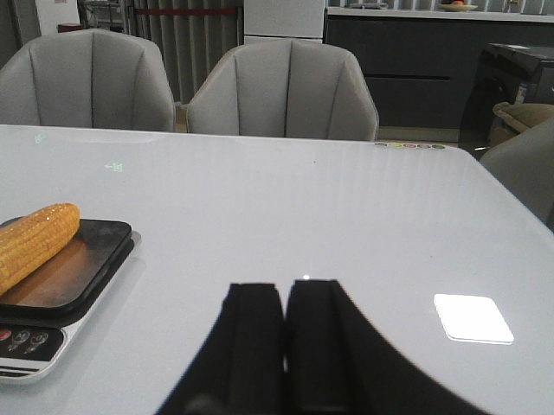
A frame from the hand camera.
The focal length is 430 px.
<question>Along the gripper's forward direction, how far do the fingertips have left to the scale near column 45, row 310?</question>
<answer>Roughly 18.3 cm.</answer>
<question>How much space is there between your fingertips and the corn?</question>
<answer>That's about 32.2 cm.</answer>
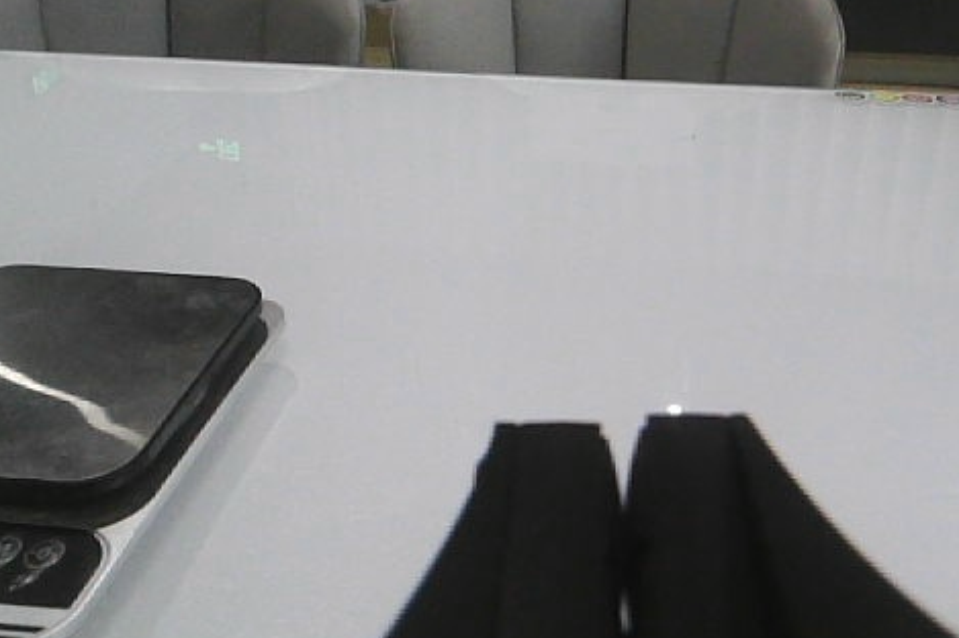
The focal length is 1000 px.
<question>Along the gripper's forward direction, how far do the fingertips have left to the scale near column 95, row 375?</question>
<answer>Roughly 24.2 cm.</answer>
